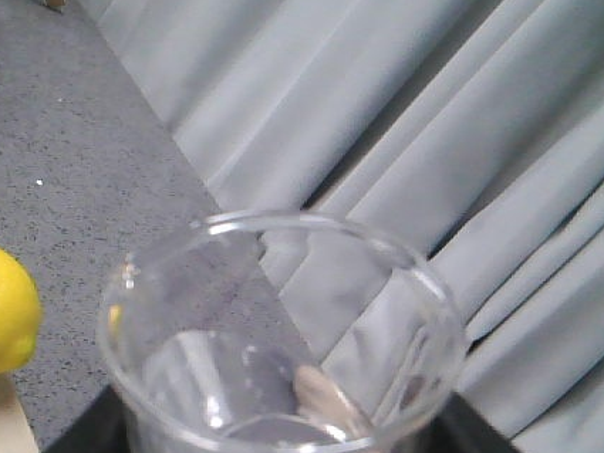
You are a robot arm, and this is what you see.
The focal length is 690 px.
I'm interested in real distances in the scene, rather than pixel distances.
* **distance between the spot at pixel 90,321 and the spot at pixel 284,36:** 39.0 centimeters
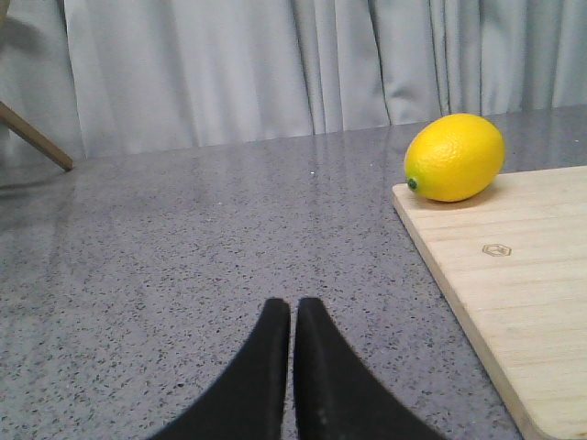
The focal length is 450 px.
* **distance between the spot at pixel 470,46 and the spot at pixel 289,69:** 27.8 centimeters
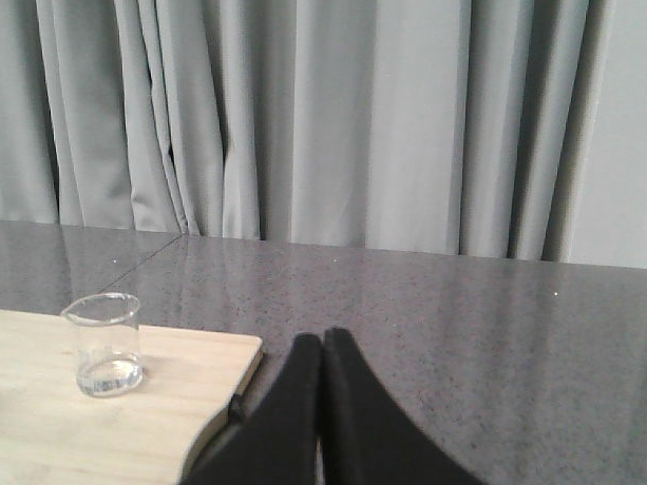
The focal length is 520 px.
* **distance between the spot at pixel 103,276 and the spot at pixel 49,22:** 38.0 centimeters
